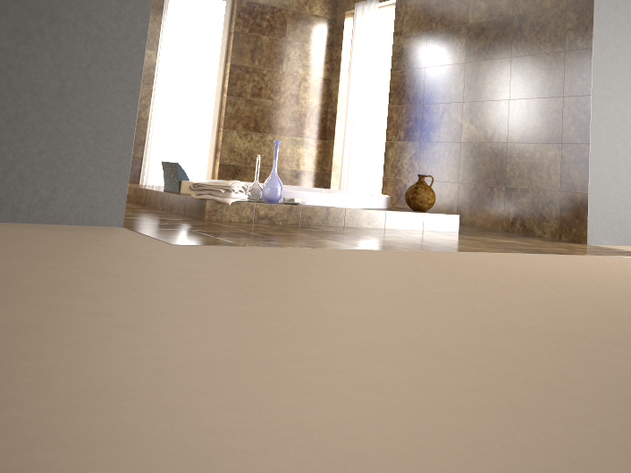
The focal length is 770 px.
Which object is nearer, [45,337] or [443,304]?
[45,337]

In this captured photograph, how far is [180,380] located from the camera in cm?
133

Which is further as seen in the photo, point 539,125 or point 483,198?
point 483,198

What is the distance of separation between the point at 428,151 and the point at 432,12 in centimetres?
135

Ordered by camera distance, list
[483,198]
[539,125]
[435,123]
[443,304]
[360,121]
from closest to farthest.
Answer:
1. [443,304]
2. [539,125]
3. [483,198]
4. [435,123]
5. [360,121]

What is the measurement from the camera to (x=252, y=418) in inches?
46.2

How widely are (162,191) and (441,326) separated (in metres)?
3.84

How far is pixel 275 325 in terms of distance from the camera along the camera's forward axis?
183 centimetres

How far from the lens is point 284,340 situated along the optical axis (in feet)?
5.54

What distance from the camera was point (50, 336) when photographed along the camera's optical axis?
61.3 inches

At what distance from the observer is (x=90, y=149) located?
151 inches

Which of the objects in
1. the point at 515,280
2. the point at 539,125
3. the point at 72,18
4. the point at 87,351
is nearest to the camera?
the point at 87,351

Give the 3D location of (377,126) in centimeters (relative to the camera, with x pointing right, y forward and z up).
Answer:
(70, 872, 122)

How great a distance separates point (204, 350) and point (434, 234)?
3.89 meters

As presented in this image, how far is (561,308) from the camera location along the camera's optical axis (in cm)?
245

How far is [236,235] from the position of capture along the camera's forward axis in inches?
157

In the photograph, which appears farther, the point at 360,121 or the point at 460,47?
the point at 360,121

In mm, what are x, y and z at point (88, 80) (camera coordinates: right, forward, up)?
(-1115, 3776, 752)

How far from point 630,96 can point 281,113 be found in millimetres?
3964

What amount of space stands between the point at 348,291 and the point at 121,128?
1.94 m

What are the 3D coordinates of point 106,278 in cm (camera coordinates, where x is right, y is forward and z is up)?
(-59, 231, -11)

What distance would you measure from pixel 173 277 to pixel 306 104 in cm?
647

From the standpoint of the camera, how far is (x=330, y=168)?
8.76 meters
